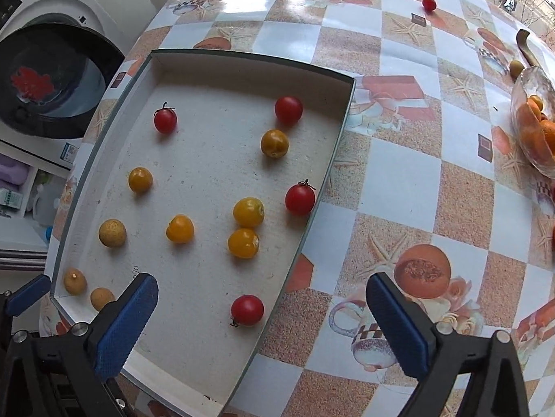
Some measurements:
**Considering only width, is the yellow tomato at column 248, row 210 too wide to pass between fingers opened to 0.036 m?
(A) Yes
(B) No**
B

**In the camera's frame, what displacement brings the red tomato at column 300, row 197 to where the yellow tomato at column 248, row 210 is? Give left/right, up/down and forward/back.
(A) right by 0.035 m, down by 0.009 m and forward by 0.007 m
(B) left by 0.035 m, down by 0.009 m and forward by 0.007 m**
B

